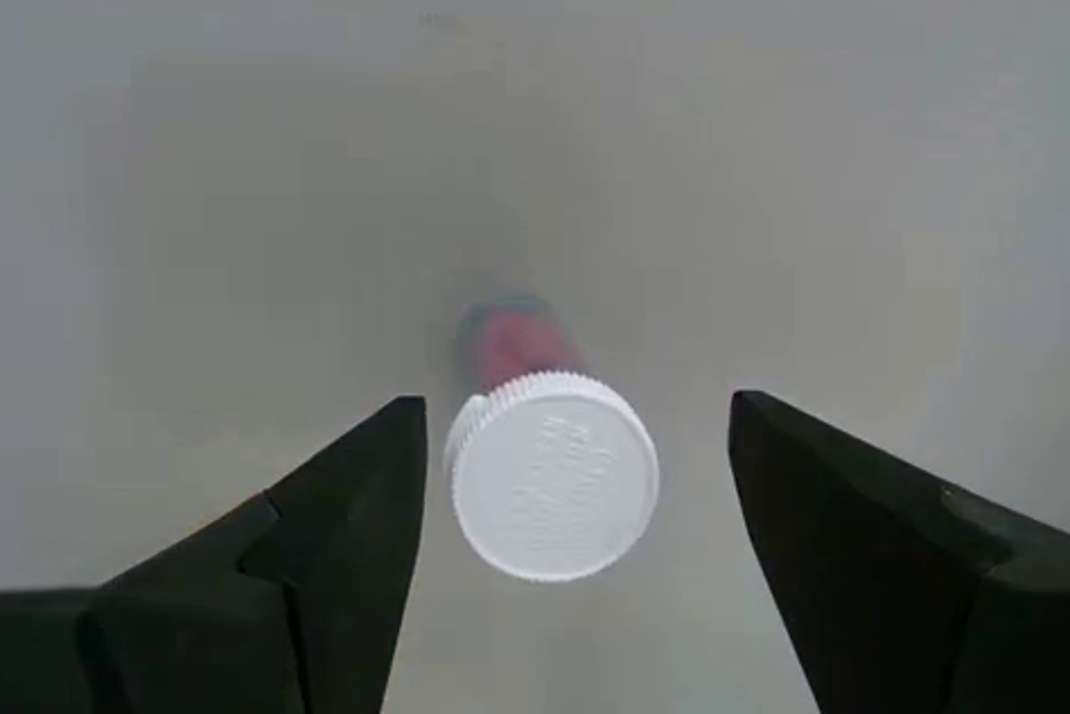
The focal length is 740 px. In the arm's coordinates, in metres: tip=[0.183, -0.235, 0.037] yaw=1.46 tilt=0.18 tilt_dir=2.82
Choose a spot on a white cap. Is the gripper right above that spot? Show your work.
White cap: at (551, 477)
Spot straight below the gripper: (594, 429)
Offset right in the image ≈ -0.007 m
Offset up in the image ≈ -0.002 m
Image right, in the arm's axes = (cos(yaw), sin(yaw)) = (cos(1.46), sin(1.46)) = (0.111, 0.994)
Image up, in the arm's axes = (-sin(yaw), cos(yaw)) = (-0.994, 0.111)
Move = offset right · image right + offset up · image up = -0.007 · (0.111, 0.994) + (-0.002) · (-0.994, 0.111) = (0.001, -0.007) m
Target = tip + move = (0.183, -0.235) + (0.001, -0.007) = (0.184, -0.242) m
Length of the move = √(0.001² + (-0.007)²) = 0.007 m
Lined up (within 0.02 m)? 0.007 < 0.02, so yes
